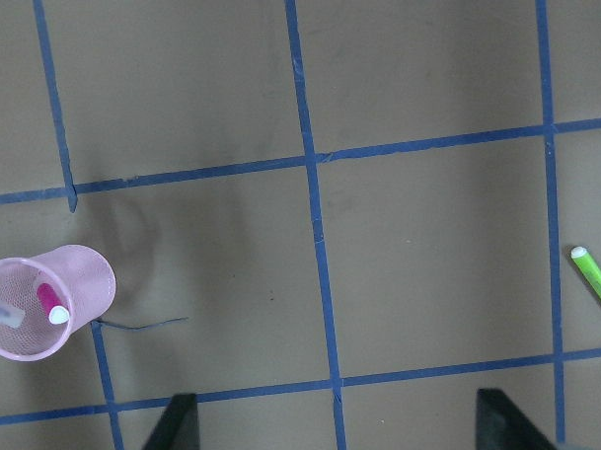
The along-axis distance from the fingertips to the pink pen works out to 0.204m.
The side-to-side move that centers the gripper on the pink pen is 0.206m left.
